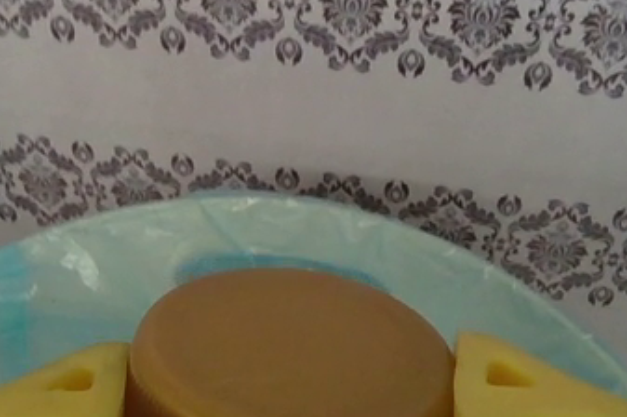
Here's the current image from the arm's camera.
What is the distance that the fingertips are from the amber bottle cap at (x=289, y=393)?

The fingertips are 0.6 inches from the amber bottle cap at (x=289, y=393).

